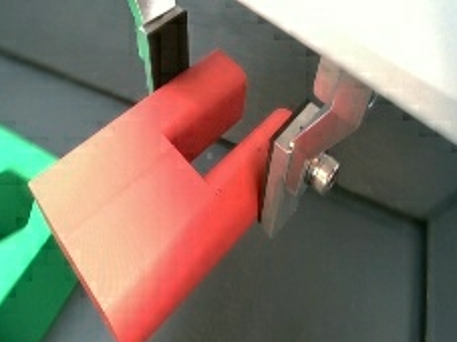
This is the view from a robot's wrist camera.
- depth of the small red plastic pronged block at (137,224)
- 12 cm.
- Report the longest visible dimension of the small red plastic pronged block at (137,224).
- 10 cm.
